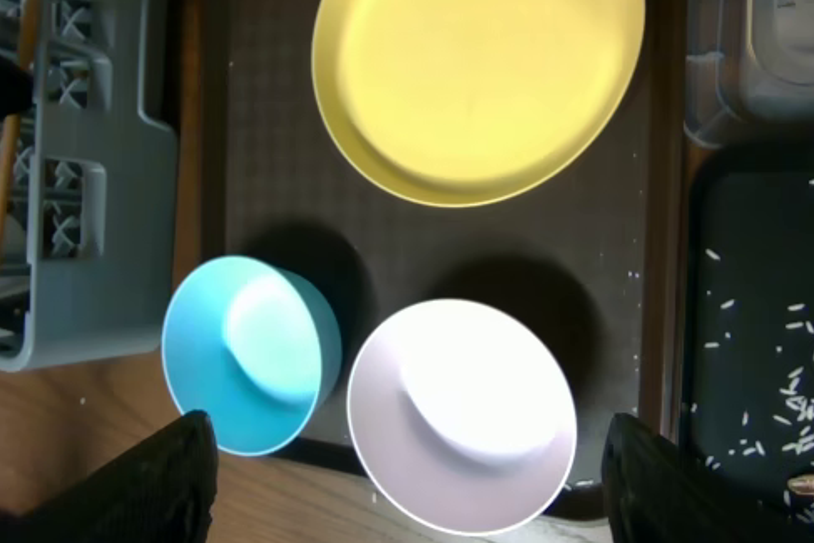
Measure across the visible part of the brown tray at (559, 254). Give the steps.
True size ≈ 30.6 cm
Edges: (202, 231), (677, 242)
Size in pixels = √((677 - 202)² + (242 - 231)²) = 475 px
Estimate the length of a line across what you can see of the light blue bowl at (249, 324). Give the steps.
True size ≈ 11.4 cm
Edges: (180, 287), (313, 410)
Size in pixels = √((313 - 180)² + (410 - 287)²) = 181 px
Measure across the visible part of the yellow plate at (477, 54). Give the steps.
True size ≈ 17.8 cm
Edges: (315, 85), (627, 85)
Size in pixels = 627 - 315 = 312 px
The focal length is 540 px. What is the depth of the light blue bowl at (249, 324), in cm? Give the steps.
Distance = focal length · true size / size in pixels = 540 · 11.4 / 181 = 34.0 cm
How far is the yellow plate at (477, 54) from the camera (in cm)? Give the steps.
Distance = focal length · true size / size in pixels = 540 · 17.8 / 312 = 30.8 cm
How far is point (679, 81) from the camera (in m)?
0.27
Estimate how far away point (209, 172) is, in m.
0.39
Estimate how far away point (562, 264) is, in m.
0.29
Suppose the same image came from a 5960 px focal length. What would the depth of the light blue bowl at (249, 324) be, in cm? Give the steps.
Distance = focal length · true size / size in pixels = 5960 · 11.4 / 181 = 375.4 cm
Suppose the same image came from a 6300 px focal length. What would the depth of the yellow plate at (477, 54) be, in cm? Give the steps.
Distance = focal length · true size / size in pixels = 6300 · 17.8 / 312 = 359.4 cm
